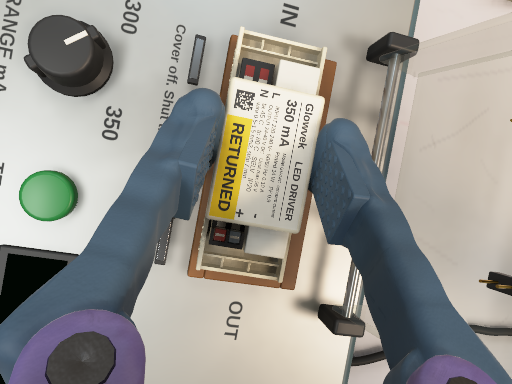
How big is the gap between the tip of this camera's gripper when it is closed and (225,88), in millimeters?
44

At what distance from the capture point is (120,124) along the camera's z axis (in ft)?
0.53

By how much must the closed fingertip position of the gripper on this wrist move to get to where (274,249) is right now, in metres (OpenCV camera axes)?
(0.003, 0.041, 0.000)

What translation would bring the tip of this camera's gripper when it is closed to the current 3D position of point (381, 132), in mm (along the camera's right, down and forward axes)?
(54, -8, 32)

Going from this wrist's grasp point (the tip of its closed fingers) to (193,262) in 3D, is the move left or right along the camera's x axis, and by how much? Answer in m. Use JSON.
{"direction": "left", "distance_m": 0.033}

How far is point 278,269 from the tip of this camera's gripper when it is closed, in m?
0.05

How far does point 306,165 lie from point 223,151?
3.0 centimetres

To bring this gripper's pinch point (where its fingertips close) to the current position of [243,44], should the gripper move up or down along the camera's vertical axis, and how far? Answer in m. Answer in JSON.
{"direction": "up", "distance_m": 0.040}

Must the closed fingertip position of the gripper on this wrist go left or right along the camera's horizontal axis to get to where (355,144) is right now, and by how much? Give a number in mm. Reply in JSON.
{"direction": "right", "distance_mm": 29}

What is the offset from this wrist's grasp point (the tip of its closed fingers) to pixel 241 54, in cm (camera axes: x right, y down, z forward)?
(-1.0, -3.6, 0.9)

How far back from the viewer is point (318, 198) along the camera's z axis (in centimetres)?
12.7

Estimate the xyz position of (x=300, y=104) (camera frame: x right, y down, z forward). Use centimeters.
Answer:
(1.6, -3.1, 12.8)

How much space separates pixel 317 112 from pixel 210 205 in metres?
0.05

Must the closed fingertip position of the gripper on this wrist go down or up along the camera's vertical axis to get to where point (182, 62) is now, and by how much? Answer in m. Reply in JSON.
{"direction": "up", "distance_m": 0.040}

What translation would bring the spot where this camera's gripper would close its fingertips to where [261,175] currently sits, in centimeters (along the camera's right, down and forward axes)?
(-0.2, 1.3, -0.6)

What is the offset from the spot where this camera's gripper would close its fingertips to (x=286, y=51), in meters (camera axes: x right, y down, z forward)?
(0.008, -0.038, 0.011)

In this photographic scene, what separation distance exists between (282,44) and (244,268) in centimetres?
9.1

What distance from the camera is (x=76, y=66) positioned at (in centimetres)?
14.0

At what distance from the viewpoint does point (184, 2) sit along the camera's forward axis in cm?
16.4

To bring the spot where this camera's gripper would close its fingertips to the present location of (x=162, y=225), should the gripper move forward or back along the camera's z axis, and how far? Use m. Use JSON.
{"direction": "back", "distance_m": 0.040}
